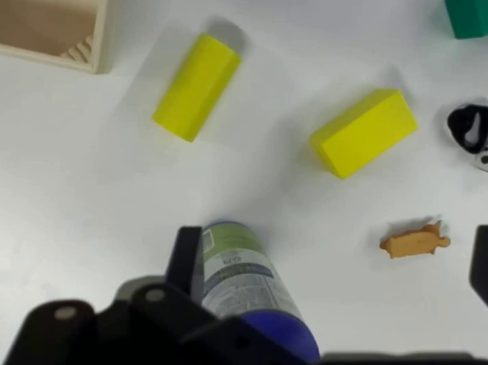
1. how long the yellow cylinder is?
It comes to about 5.8 centimetres.
2. How wide is the yellow cylinder, for grasping purposes?
About 2.8 centimetres, judging by the image.
